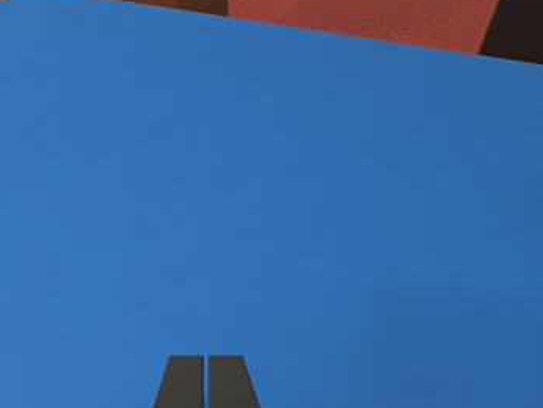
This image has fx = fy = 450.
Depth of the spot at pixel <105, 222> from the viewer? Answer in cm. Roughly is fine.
Roughly 33cm
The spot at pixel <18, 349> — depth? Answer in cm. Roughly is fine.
Roughly 26cm
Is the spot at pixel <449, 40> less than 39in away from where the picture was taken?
No
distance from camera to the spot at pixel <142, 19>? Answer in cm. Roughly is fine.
Roughly 58cm
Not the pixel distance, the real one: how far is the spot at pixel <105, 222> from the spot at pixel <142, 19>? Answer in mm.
Roughly 361mm
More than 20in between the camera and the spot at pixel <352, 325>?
No
